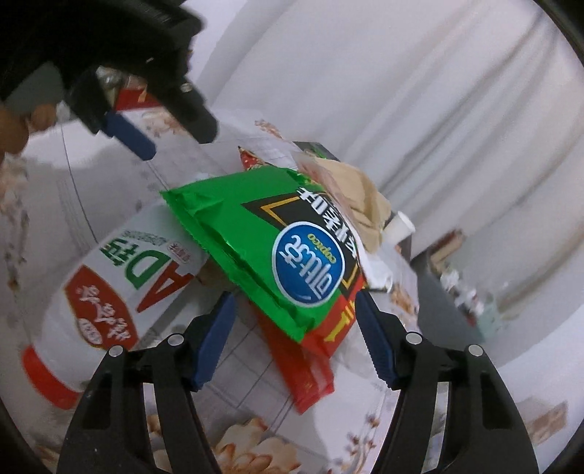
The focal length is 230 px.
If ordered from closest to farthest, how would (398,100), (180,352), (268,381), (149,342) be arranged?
(180,352)
(149,342)
(268,381)
(398,100)

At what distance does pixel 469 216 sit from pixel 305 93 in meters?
0.949

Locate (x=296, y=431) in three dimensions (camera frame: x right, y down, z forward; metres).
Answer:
(0.003, 0.153, 0.135)

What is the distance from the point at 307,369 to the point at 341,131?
90.4 cm

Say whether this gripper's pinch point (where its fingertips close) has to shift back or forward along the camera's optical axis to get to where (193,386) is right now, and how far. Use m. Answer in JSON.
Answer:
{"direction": "back", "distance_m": 0.074}

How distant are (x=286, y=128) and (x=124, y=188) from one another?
0.876 m

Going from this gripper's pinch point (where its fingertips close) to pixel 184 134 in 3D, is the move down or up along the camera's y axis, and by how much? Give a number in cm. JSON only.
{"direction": "up", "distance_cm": 20.8}

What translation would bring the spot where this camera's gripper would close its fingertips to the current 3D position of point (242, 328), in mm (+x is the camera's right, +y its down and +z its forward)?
(-45, 38, 51)

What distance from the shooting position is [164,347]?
0.063 meters

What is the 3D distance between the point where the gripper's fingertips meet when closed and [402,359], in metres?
0.076

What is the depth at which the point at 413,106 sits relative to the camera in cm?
68.0

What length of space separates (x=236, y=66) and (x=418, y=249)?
1.273 metres

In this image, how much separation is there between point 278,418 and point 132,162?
1.005ft

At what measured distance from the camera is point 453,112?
607mm

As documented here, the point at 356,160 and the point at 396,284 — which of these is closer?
the point at 396,284

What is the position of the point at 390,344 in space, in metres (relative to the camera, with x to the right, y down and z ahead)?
(0.034, 0.036, 0.067)

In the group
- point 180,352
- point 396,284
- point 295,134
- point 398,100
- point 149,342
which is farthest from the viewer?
point 295,134

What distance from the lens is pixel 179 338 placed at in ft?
0.223

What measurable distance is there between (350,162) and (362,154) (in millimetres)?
61

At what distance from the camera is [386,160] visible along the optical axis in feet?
2.695

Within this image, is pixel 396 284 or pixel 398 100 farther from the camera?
pixel 398 100

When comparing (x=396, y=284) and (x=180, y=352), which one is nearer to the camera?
(x=180, y=352)

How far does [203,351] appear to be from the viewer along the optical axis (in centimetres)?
6.6

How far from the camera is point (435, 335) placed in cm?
85.8

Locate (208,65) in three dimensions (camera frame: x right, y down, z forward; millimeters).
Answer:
(-416, -872, 810)

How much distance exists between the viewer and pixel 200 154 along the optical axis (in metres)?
0.296

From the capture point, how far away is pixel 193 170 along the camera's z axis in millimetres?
267
